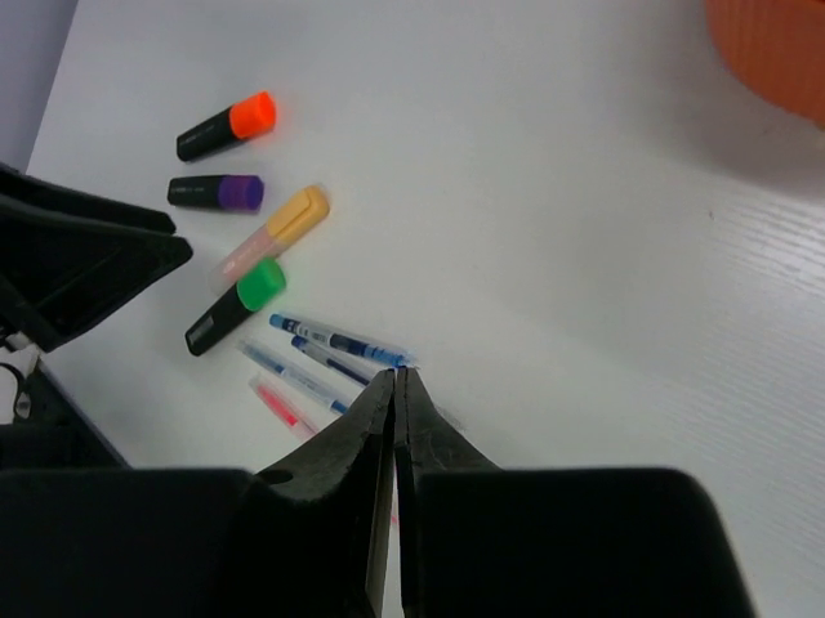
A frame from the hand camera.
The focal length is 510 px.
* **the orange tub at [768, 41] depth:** 0.16m
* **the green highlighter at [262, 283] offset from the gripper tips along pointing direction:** 0.16m
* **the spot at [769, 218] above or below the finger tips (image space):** above
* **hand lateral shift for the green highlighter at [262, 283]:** 0.10m left
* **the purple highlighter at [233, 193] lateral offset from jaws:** 0.13m left
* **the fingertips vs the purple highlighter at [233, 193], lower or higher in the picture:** lower
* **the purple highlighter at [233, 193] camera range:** 0.37m
